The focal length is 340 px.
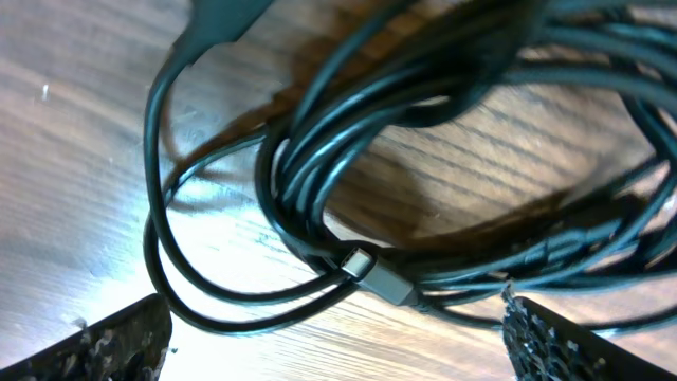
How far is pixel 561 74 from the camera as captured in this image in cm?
9.6

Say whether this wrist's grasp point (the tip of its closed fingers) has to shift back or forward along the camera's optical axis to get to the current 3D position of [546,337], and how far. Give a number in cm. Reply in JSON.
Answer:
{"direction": "back", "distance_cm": 2.0}

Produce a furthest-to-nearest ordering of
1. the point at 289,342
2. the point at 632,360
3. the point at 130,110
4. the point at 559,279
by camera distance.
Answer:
the point at 289,342 > the point at 559,279 > the point at 130,110 > the point at 632,360

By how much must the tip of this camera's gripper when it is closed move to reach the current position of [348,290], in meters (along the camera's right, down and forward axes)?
(0.004, -0.002, 0.014)

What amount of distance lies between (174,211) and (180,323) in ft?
0.236

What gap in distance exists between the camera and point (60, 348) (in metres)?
0.061

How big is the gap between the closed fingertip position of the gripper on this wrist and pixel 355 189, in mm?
46

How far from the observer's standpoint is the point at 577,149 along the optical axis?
0.120 m

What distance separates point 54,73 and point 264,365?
0.167m

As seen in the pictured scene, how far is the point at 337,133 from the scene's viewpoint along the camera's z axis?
0.284 ft

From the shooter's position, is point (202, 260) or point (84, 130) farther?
point (202, 260)

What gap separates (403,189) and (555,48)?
6.3 centimetres

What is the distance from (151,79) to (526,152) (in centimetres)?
12.4

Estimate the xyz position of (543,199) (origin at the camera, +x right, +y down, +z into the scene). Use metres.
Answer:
(0.078, 0.003, 0.132)

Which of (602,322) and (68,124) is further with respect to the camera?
(602,322)

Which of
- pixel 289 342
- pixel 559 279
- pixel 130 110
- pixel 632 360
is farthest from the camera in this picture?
pixel 289 342

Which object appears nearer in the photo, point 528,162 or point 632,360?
point 632,360

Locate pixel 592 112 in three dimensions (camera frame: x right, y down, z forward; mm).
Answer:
(83, -26, 112)

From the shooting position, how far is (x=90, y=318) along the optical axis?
6.40 inches

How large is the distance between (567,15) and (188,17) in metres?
0.100

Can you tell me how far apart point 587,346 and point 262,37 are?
4.12 inches

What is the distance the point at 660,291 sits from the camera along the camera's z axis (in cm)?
16.8

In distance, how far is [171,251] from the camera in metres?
0.119

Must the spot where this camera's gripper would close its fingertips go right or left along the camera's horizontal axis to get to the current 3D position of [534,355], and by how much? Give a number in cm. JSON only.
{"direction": "right", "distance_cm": 4.7}

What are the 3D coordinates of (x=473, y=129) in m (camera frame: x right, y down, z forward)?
(0.044, -0.020, 0.114)

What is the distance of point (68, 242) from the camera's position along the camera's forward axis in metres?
0.135

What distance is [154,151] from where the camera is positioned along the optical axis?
0.109 meters
